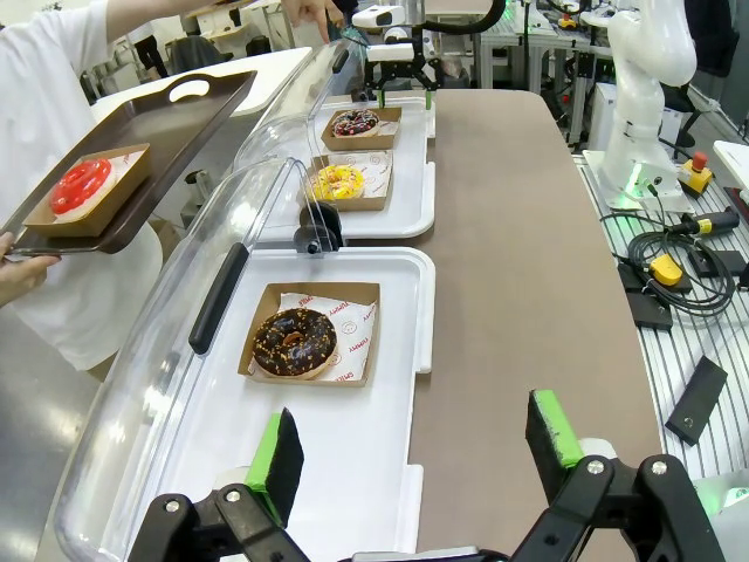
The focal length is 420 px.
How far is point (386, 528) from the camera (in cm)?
33.3
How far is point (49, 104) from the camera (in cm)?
45.9
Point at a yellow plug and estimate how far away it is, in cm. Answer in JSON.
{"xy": [664, 268], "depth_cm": 63.3}
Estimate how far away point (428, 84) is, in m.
0.723
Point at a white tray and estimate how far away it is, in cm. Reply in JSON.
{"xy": [357, 504], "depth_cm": 35.2}
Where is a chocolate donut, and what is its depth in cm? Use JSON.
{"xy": [295, 342], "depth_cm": 45.1}
